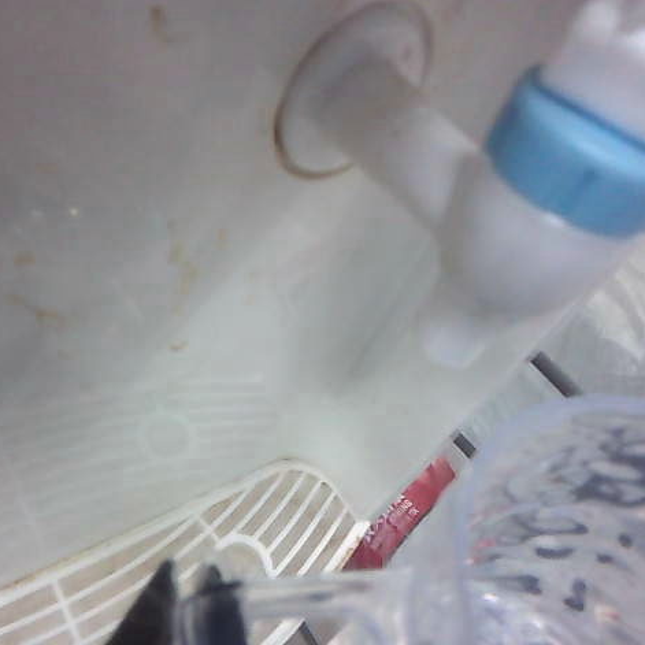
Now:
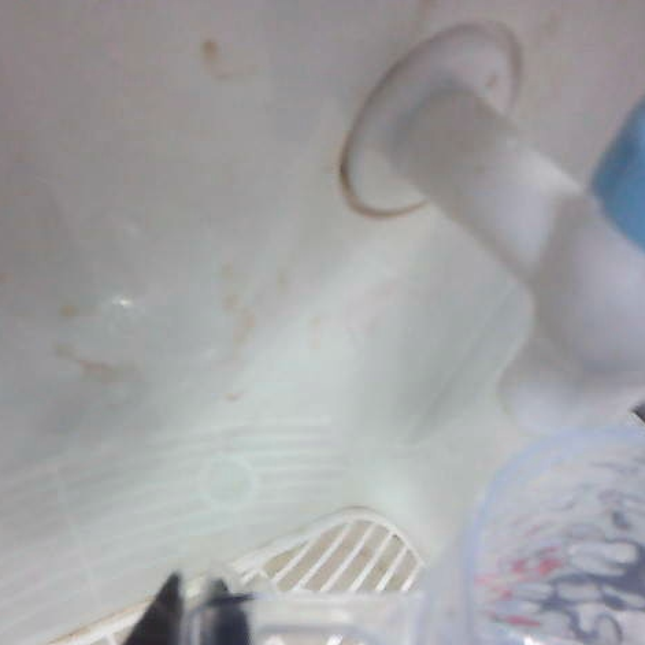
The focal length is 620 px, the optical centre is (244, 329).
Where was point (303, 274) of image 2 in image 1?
[240, 231]
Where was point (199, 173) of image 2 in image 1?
[146, 130]
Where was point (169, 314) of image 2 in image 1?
[116, 266]
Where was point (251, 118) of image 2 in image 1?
[194, 80]
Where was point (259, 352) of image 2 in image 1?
[199, 306]
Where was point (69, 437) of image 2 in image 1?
[19, 387]
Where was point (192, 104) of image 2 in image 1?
[141, 64]
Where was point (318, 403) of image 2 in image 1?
[253, 358]
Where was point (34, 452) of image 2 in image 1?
out of view
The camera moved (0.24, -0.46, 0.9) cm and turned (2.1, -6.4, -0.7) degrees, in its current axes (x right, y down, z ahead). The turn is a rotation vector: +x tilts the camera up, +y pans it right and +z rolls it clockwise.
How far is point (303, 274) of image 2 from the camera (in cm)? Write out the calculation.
Match in image 1: (240, 231)
Lens distortion: small
With the camera's turn undone = (240, 231) rotated by (-2.1, 6.4, 0.7) degrees = (310, 254)
Shift in y = 254 - 274 = -20 px
Pixels from centre = 254 - 329 = -75 px
Depth = (focal length × move down - pixels from centre × move ahead) / shift = (620 × (-0.46) - (-75) × 0.9) / (-20) = (-285.2 - (-67.5)) / (-20) = -217.7 / (-20) = 10.9 cm
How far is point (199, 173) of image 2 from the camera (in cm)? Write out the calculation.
Match in image 1: (146, 130)
Lens distortion: small
With the camera's turn undone = (146, 130) rotated by (-2.1, 6.4, 0.7) degrees = (219, 156)
Shift in x = 219 - 199 = 20 px
Pixels from centre = 219 - 244 = -25 px
Depth = (focal length × move right - pixels from centre × move ahead) / shift = (620 × 0.24 - (-25) × 0.9) / 20 = (148.8 - (-22.5)) / 20 = 171.3 / 20 = 8.6 cm
